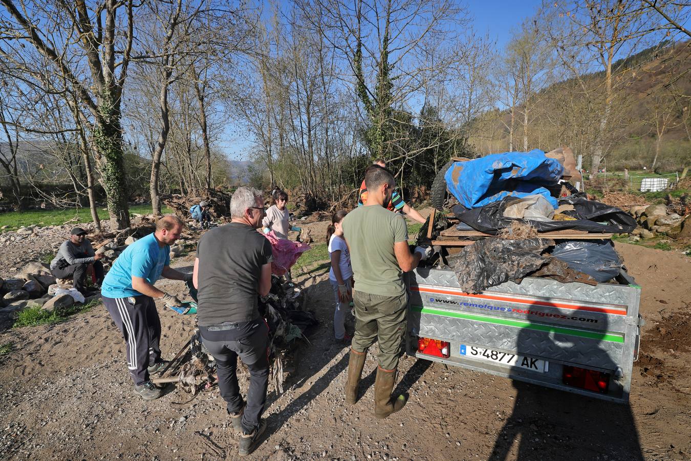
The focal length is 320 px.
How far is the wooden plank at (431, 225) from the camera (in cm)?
349.2
